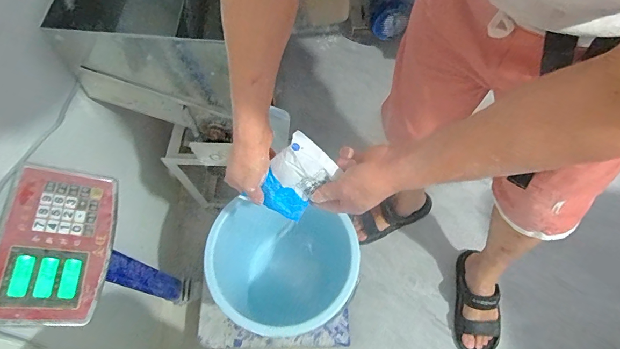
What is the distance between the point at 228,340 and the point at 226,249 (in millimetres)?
320

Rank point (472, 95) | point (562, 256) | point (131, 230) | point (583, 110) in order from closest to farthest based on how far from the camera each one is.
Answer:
1. point (583, 110)
2. point (472, 95)
3. point (131, 230)
4. point (562, 256)

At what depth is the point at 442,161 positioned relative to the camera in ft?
1.358

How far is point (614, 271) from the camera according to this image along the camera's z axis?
109.9cm

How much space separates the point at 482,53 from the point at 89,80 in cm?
70.3

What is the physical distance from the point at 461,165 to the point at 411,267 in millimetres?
780

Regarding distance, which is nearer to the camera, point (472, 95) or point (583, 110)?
point (583, 110)

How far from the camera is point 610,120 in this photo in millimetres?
304

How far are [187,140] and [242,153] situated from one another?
0.481 meters

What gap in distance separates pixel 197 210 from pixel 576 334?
1165 millimetres

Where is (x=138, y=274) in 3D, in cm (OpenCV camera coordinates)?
(-38.0, 22.1, 80.7)

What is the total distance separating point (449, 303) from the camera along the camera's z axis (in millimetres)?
1073

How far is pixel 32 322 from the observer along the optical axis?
1.675ft

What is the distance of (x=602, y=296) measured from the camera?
1.076 m

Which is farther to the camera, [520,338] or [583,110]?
[520,338]

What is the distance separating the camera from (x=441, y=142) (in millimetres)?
418

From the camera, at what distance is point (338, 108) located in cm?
138.4

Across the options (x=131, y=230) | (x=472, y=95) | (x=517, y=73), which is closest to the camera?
(x=517, y=73)

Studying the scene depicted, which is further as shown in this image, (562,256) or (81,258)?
(562,256)

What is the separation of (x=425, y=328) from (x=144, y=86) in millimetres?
959

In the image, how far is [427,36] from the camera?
0.572 meters

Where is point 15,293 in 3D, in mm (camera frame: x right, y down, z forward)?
(-419, 169, 512)

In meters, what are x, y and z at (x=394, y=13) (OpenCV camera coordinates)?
(0.294, -0.564, 1.307)
